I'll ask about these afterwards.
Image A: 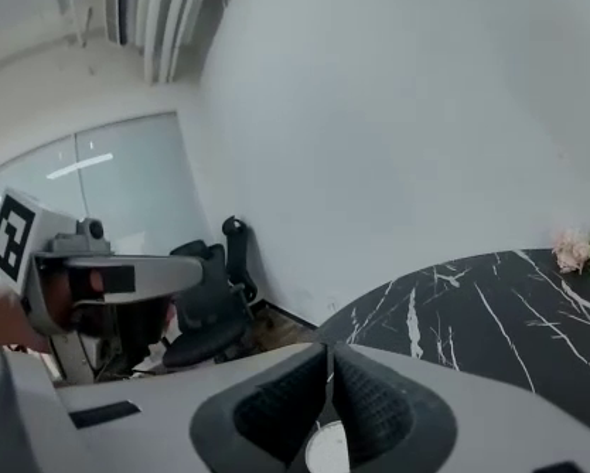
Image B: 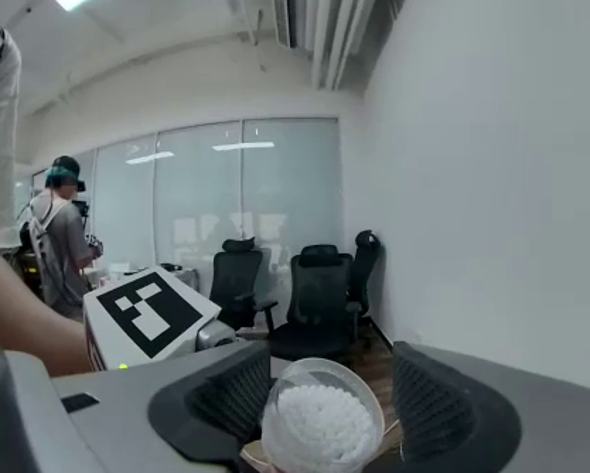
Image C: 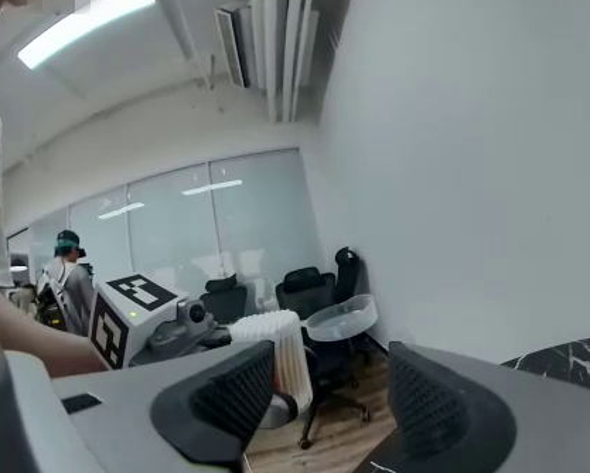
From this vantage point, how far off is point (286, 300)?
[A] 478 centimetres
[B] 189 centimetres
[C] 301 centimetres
[B]
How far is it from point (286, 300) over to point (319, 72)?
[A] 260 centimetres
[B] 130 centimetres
[A]
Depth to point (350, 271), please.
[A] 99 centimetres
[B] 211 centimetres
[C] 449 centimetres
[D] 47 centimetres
[B]
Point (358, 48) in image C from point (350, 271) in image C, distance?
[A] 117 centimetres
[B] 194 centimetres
[B]
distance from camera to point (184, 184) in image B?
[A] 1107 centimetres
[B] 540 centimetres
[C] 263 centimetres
[C]
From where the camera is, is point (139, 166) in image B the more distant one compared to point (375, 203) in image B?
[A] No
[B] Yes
[B]
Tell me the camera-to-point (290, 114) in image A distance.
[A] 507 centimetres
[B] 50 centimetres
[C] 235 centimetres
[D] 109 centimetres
[D]
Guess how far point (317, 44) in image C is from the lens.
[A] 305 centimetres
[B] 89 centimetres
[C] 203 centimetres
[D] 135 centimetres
[C]
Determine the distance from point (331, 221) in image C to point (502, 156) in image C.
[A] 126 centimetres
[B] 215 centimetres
[B]
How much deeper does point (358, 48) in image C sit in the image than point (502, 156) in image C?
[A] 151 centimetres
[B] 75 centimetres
[B]
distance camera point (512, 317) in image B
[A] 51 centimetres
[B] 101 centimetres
[A]
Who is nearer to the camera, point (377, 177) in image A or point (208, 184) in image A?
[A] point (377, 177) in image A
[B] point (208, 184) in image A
[A]
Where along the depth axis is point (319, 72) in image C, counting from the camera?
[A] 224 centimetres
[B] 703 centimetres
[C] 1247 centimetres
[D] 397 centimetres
[A]
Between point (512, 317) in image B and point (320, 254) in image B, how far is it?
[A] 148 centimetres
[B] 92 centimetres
[A]
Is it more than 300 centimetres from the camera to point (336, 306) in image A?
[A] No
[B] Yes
[A]
